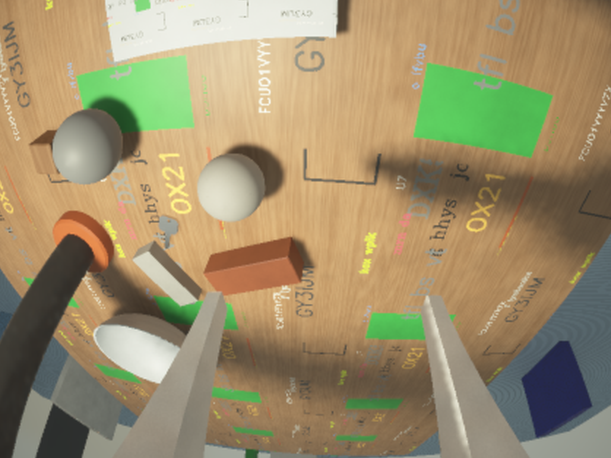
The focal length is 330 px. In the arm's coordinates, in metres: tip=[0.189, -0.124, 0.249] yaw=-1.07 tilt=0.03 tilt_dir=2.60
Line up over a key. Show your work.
Key: pixel (168, 227)
Going straight down, the gripper lands at: (331, 146)
Error right in the image ≈ -0.172 m
Error up in the image ≈ -0.087 m
Image right, in the arm's axes = (cos(yaw), sin(yaw)) = (cos(-1.07), sin(-1.07)) = (0.480, -0.877)
Image up, in the arm's axes = (-sin(yaw), cos(yaw)) = (0.877, 0.480)
Move = error right × image right + error up × image up = -0.172 × (0.480, -0.877) + (-0.087) × (0.877, 0.480) = (-0.159, 0.109) m
Goal = tip + move = (0.189, -0.124) + (-0.159, 0.109) = (0.030, -0.015) m
Distance to move = √((-0.159)² + 0.109²) = 0.193 m
Lined up to begin with (within 0.02 m)? 0.193 ≥ 0.02, so no
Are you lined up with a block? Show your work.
Block: pixel (255, 267)
Going straight down, the gripper lands at: (331, 146)
Error right in the image ≈ -0.072 m
Error up in the image ≈ -0.113 m
Image right, in the arm's axes = (cos(yaw), sin(yaw)) = (cos(-1.07), sin(-1.07)) = (0.480, -0.877)
Image up, in the arm's axes = (-sin(yaw), cos(yaw)) = (0.877, 0.480)
Move = error right × image right + error up × image up = -0.072 × (0.480, -0.877) + (-0.113) × (0.877, 0.480) = (-0.134, 0.009) m
Goal = tip + move = (0.189, -0.124) + (-0.134, 0.009) = (0.055, -0.115) m
Distance to move = √((-0.134)² + 0.009²) = 0.134 m
Lined up (within 0.02 m)? 0.134 ≥ 0.02, so no
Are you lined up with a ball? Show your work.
Ball: pixel (231, 188)
Going straight down, the gripper lands at: (331, 146)
Error right in the image ≈ -0.073 m
Error up in the image ≈ -0.010 m
Image right, in the arm's axes = (cos(yaw), sin(yaw)) = (cos(-1.07), sin(-1.07)) = (0.480, -0.877)
Image up, in the arm's axes = (-sin(yaw), cos(yaw)) = (0.877, 0.480)
Move = error right × image right + error up × image up = -0.073 × (0.480, -0.877) + (-0.010) × (0.877, 0.480) = (-0.044, 0.059) m
Goal = tip + move = (0.189, -0.124) + (-0.044, 0.059) = (0.145, -0.065) m
Distance to move = √((-0.044)² + 0.059²) = 0.074 m
Lined up (within 0.02 m)? 0.074 ≥ 0.02, so no
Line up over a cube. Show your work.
Cube: pixel (44, 154)
Going straight down, the gripper lands at: (331, 146)
Error right in the image ≈ -0.273 m
Error up in the image ≈ 0.030 m, after correcting for the viewing angle (in raw pixels, the point is below the landing spot)
Image right, in the arm's axes = (cos(yaw), sin(yaw)) = (cos(-1.07), sin(-1.07)) = (0.480, -0.877)
Image up, in the arm's axes = (-sin(yaw), cos(yaw)) = (0.877, 0.480)
Move = error right × image right + error up × image up = -0.273 × (0.480, -0.877) + 0.030 × (0.877, 0.480) = (-0.105, 0.254) m
Goal = tip + move = (0.189, -0.124) + (-0.105, 0.254) = (0.084, 0.130) m
Distance to move = √((-0.105)² + 0.254²) = 0.275 m
Lined up to begin with (within 0.02 m)? 0.275 ≥ 0.02, so no
